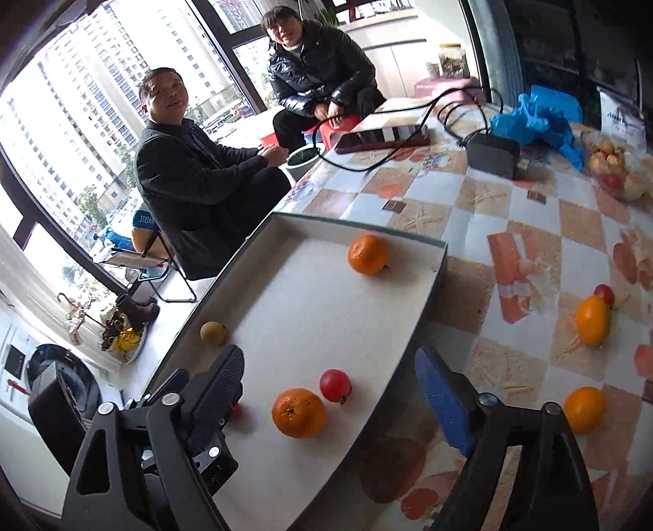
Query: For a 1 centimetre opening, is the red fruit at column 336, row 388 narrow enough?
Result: no
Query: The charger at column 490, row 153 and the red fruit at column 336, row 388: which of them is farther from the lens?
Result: The more distant is the charger.
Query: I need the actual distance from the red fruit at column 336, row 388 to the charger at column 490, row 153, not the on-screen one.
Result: 29.8 centimetres
